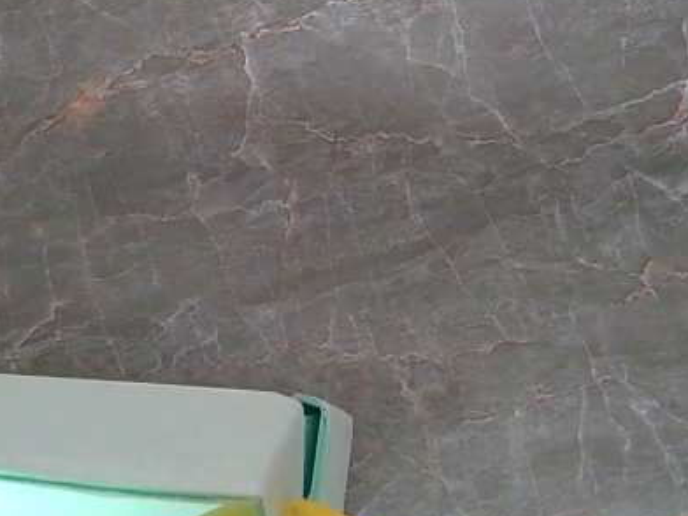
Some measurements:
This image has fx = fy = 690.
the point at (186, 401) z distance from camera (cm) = 11
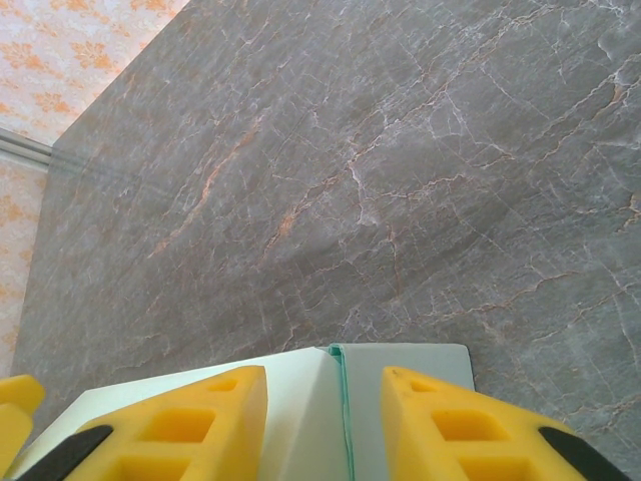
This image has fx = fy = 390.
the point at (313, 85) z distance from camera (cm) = 29
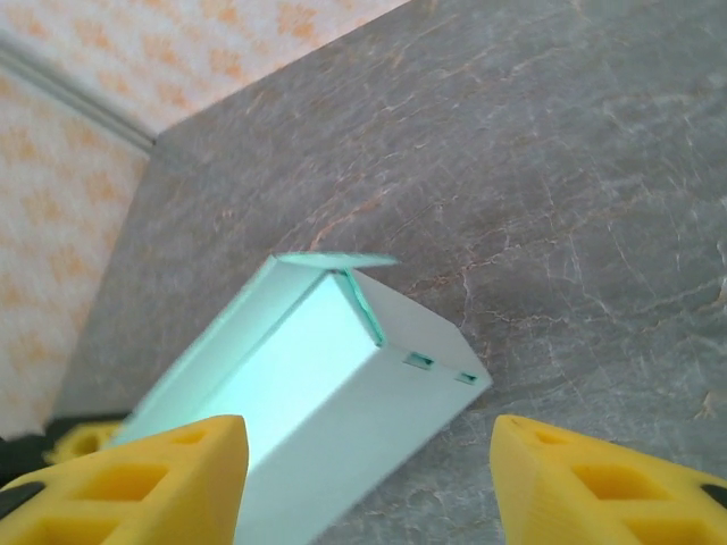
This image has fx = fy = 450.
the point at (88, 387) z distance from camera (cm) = 57
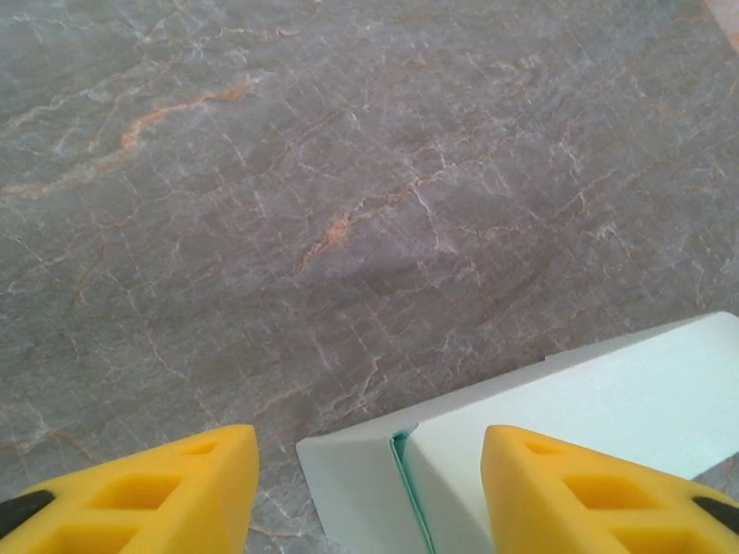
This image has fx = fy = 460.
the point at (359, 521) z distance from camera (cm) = 15
